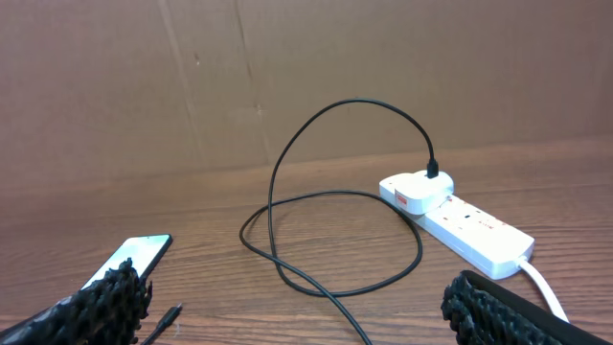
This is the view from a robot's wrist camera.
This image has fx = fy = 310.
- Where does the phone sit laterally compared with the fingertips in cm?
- 22.6cm left
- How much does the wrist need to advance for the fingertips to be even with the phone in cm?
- 27.7cm
